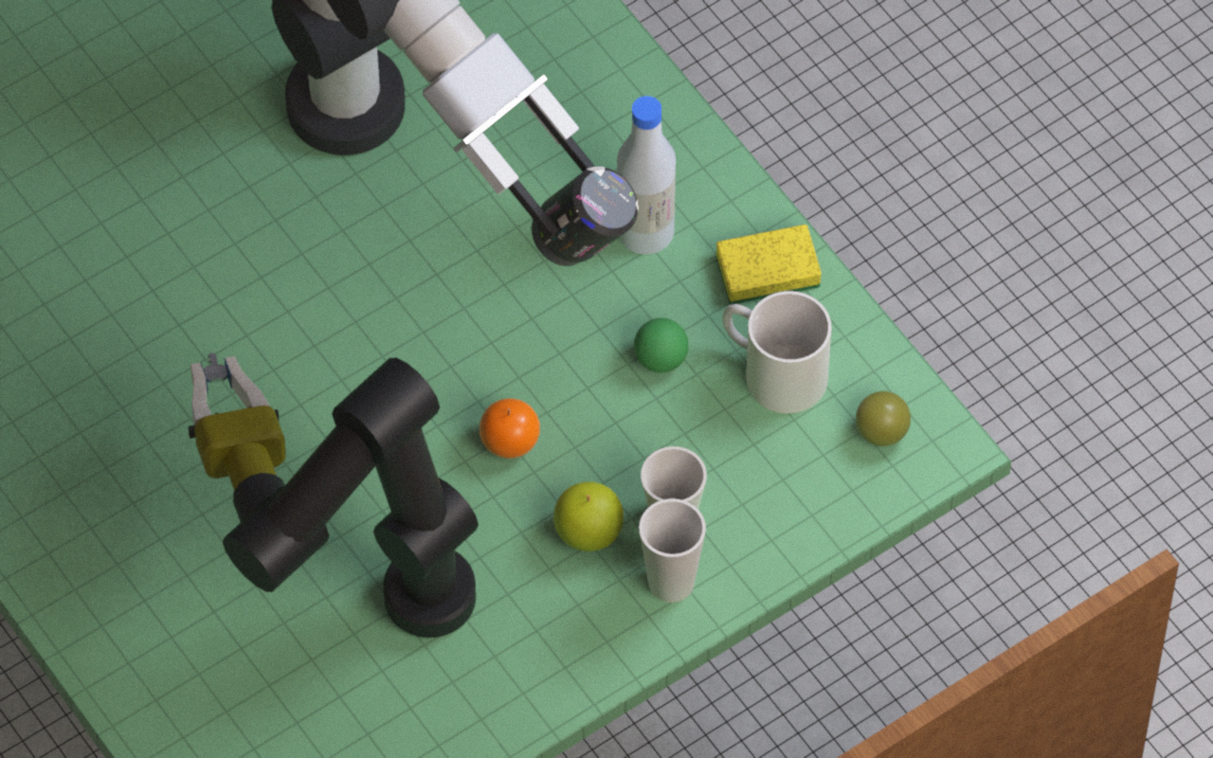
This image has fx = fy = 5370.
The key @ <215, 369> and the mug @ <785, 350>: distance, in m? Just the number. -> 0.60
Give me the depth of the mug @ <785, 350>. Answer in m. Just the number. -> 5.55
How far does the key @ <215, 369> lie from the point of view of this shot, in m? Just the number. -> 5.41
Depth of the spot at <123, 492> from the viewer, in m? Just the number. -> 5.47
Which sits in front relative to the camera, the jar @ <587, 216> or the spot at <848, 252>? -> jar @ <587, 216>
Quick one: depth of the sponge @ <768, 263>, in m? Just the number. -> 5.58
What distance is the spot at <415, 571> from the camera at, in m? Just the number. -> 5.27
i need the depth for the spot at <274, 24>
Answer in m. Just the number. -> 5.77
